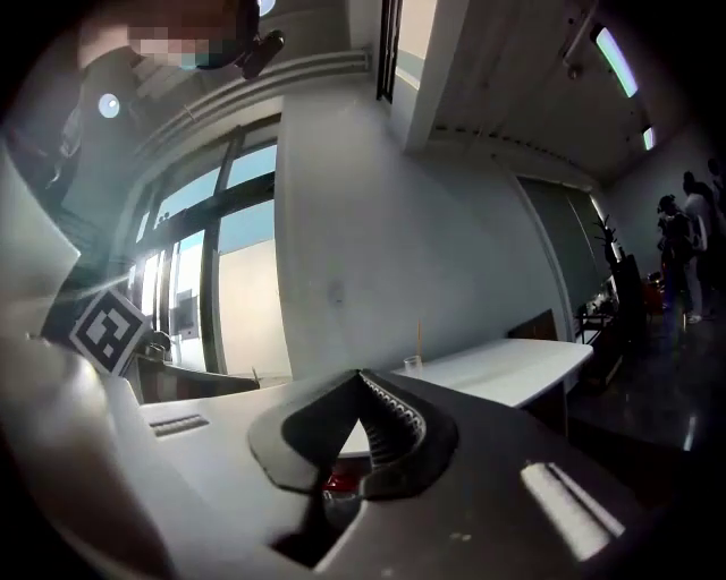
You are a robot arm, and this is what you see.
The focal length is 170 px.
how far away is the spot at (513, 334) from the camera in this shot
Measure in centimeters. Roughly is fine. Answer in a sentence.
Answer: The image puts the spot at (513, 334) at a depth of 94 cm.
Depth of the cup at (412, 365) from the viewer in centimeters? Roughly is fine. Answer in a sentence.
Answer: As far as I can tell, the cup at (412, 365) is 55 cm from the camera.
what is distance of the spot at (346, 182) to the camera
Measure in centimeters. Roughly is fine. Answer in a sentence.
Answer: Looking through the camera, the spot at (346, 182) is about 121 cm away.
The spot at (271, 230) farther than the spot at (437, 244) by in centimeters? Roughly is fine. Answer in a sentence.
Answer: From the camera, the spot at (271, 230) is more distant than the spot at (437, 244) by 38 cm.
